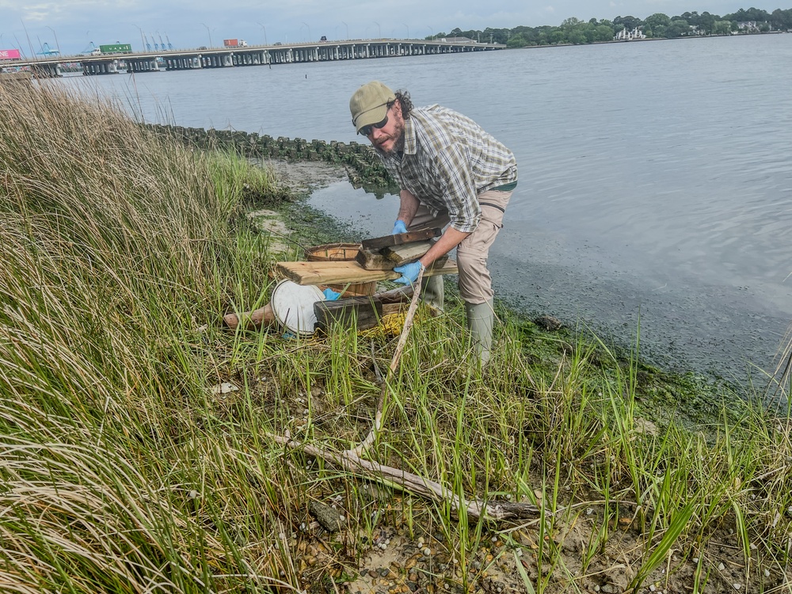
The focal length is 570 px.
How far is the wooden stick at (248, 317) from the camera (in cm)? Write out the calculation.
Endpoints: (224, 324), (272, 310)
True size: about 36.8 cm
Size in pixels = sqrt((272 - 224)^2 + (324 - 310)^2) = 50 px
Distance from the camera = focal length * true size / size in pixels = 570 * 36.8 / 50 = 419.5 cm
